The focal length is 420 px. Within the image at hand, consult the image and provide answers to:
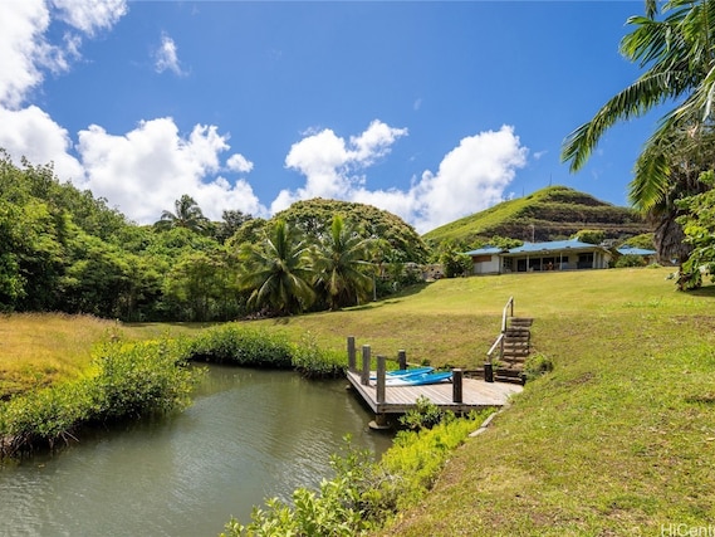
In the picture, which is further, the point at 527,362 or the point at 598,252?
the point at 598,252

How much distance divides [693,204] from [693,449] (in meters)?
4.64

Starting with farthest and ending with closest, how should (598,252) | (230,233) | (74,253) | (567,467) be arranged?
(230,233), (598,252), (74,253), (567,467)

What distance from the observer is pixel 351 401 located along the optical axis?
1327 centimetres

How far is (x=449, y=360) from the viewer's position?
50.6 ft

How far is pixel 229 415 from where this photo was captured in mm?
11837

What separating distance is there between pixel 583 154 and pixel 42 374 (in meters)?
13.4

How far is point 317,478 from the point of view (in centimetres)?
783

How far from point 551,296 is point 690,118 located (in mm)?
20315

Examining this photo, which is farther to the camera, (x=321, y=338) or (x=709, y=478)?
(x=321, y=338)

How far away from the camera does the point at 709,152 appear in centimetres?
641

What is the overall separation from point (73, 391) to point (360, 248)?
2333cm

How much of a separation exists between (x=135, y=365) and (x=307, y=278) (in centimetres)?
2067

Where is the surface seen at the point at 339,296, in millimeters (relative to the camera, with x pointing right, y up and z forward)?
(-1310, -2090, 31406)

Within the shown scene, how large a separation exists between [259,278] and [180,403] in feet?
63.5

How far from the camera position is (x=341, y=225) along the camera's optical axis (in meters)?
31.0

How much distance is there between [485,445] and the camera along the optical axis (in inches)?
250

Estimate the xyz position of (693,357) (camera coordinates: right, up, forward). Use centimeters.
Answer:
(724, -193, 890)

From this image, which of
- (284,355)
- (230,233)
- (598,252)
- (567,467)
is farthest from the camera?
(230,233)

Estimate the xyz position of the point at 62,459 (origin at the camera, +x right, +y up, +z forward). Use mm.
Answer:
(-5836, -3780, 8306)

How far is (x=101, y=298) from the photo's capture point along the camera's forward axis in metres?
29.6

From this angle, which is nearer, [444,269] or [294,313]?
[294,313]

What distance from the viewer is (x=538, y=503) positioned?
13.0 ft
